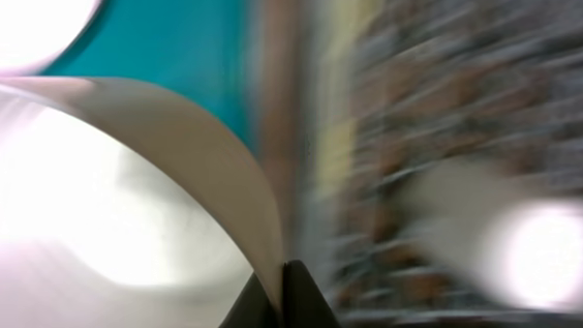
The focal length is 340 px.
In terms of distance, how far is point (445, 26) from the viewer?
9.80 inches

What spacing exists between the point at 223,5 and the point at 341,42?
3.56 inches

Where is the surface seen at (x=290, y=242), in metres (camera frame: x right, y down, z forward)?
(-0.001, 0.062, 0.265)

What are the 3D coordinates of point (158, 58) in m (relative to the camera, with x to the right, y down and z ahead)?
(-0.098, -0.078, 0.241)

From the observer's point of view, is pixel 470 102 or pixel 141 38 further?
pixel 470 102

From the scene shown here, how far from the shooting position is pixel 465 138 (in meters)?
0.263

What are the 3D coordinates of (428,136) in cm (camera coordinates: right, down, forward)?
(10.6, -2.2, 26.2)

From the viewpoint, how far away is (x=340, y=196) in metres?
0.263

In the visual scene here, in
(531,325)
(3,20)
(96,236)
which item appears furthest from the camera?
(531,325)

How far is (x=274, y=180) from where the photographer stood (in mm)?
261

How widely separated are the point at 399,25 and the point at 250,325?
244 millimetres

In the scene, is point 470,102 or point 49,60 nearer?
point 49,60

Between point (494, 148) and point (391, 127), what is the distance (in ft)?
0.276

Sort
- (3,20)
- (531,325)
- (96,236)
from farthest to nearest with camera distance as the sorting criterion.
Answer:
(531,325) → (3,20) → (96,236)

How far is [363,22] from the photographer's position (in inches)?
9.64

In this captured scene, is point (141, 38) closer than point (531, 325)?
Yes

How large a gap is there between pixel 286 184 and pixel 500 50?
19.2cm

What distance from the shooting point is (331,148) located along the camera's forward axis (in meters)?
0.258

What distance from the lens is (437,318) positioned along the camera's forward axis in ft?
0.912

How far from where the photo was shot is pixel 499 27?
0.825 feet

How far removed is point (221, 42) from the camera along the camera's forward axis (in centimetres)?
24.2

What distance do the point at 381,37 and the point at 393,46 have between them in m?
0.011

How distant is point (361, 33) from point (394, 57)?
0.031 metres
